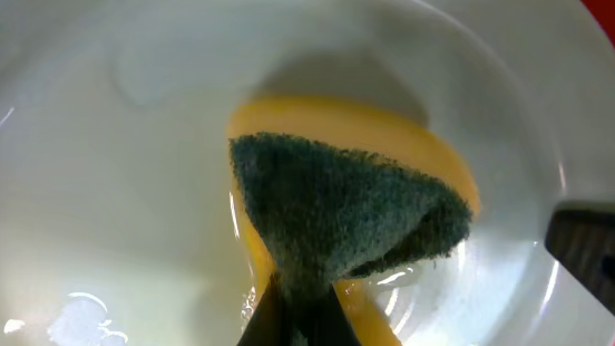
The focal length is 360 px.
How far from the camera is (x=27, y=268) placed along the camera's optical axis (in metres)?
0.088

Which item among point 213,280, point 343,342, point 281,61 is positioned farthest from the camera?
point 213,280

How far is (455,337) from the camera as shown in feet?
0.411

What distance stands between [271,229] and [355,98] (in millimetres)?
38

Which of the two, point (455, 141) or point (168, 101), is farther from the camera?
point (455, 141)

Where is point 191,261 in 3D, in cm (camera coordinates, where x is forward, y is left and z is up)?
(10.0, 3.2, -2.4)

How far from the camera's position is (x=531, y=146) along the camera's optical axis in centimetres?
10.9

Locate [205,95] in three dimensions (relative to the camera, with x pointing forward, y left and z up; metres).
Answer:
(0.082, 0.023, 0.018)

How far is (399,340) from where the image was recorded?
0.119 meters

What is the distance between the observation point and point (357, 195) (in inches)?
3.36

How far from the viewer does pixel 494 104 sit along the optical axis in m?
0.102

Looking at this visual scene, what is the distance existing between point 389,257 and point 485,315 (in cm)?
5.3

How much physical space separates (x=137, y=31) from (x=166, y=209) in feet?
0.141

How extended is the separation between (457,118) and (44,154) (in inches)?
4.05

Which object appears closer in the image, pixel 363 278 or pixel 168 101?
pixel 168 101

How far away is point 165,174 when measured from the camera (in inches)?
3.48

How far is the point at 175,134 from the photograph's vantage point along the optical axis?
84 mm

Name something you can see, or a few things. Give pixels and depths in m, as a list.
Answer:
- sponge [345, 203]: 0.084 m
